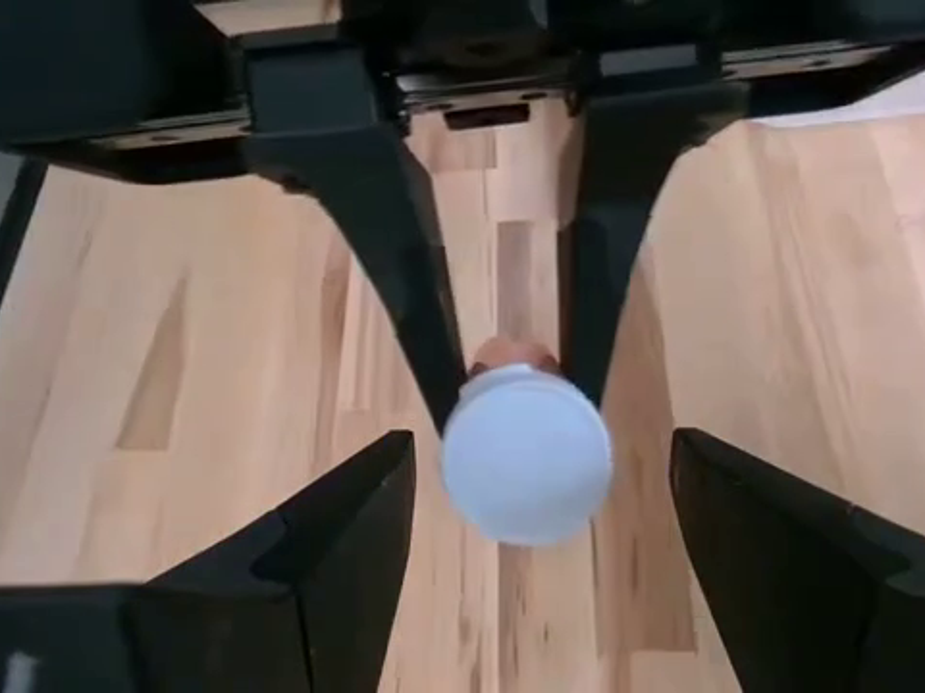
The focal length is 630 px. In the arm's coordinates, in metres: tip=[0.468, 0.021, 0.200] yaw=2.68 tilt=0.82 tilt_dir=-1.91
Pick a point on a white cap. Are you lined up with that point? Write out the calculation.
White cap: at (525, 441)
Going straight down, the gripper lands at: (552, 450)
Gap right in the image ~ -0.004 m
Gap up in the image ~ -0.002 m
Image right, in the arm's axes = (cos(yaw), sin(yaw)) = (cos(2.68), sin(2.68)) = (-0.895, 0.445)
Image up, in the arm's axes = (-sin(yaw), cos(yaw)) = (-0.445, -0.895)
Move = gap right * image right + gap up * image up = -0.004 * (-0.895, 0.445) + (-0.002) * (-0.445, -0.895) = (0.004, 0.000) m
Target = tip + move = (0.468, 0.021) + (0.004, 0.000) = (0.472, 0.021) m
Length of the move = sqrt(0.004**2 + 0.000**2) = 0.004 m
Lined up (within 0.02 m)? 0.004 < 0.02, so yes
